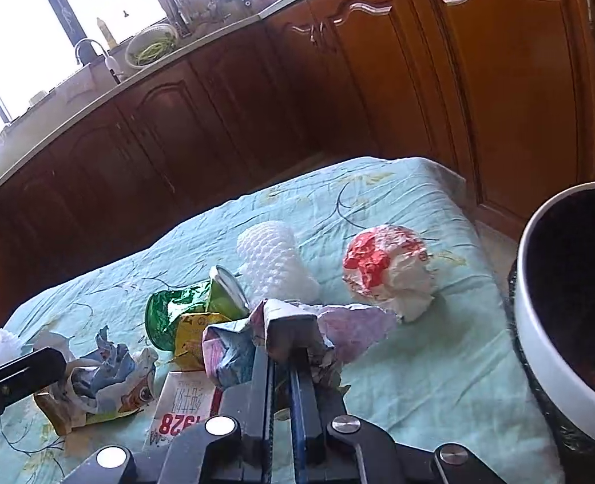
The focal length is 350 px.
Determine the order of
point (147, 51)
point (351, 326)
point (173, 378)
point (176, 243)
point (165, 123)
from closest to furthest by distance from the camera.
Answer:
point (351, 326)
point (173, 378)
point (176, 243)
point (165, 123)
point (147, 51)

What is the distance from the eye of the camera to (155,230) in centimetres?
150.8

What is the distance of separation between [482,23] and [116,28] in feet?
6.183

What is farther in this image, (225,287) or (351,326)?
(225,287)

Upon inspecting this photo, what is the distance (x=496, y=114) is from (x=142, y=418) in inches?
30.33

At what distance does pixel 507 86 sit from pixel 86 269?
1.699 metres

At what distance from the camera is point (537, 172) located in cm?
59.0

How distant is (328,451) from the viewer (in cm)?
7.3

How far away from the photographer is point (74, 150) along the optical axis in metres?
1.234

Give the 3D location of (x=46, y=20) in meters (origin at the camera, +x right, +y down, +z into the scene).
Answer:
(-1.481, -1.391, 1.407)

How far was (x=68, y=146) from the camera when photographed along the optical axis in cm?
121.7

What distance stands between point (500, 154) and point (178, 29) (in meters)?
1.613

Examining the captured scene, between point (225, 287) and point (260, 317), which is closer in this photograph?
point (260, 317)

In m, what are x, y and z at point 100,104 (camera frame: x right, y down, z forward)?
(-0.796, -0.581, 1.207)

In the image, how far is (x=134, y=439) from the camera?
0.719 feet

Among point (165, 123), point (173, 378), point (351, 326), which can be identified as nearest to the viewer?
point (351, 326)

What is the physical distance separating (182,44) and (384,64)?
3.864ft

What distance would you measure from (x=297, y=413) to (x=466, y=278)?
0.599 ft

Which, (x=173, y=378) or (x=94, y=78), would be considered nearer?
(x=173, y=378)

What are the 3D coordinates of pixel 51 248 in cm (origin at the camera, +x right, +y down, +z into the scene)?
(-112.0, 1.4, 132.6)

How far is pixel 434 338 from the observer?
0.659 feet

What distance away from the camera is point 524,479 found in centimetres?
11.1

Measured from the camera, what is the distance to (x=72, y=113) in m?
1.558
